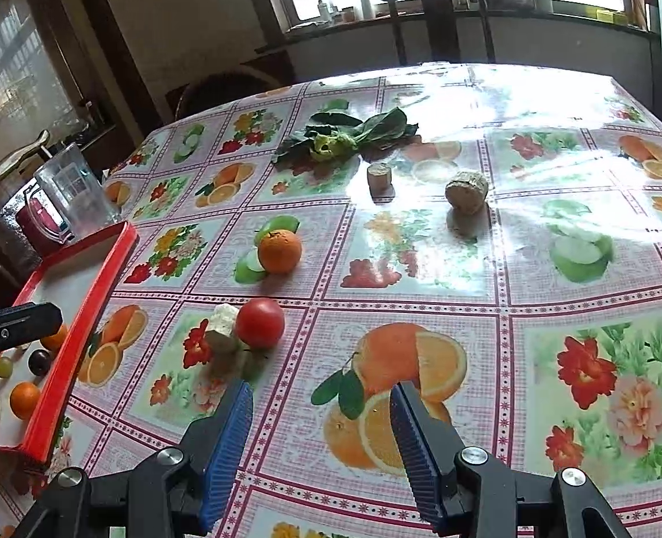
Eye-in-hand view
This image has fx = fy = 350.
Give an estimate of the distance between the chair located at <436, 16> and the loose orange located at <279, 251>. (in m) No need to be exact. 1.36
Length of the straight line joining the surface at <491, 15> and the tomato located at <259, 323> in m? No need to be exact. 1.51
Can you tell how far the chair located at <436, 16> is from the camera in m? No need to be exact. 1.09
Quick one: depth of the tomato located at <259, 323> in m? No need to be exact. 0.21
Which is the closer of the two, the loose orange located at <279, 251> or the surface at <551, 366>? surface at <551, 366>
How far back from the lens is the surface at <491, 15> in m? No need to be exact. 1.04
Depth reading at the surface at <506, 276> in m? No need to be exact. 0.21
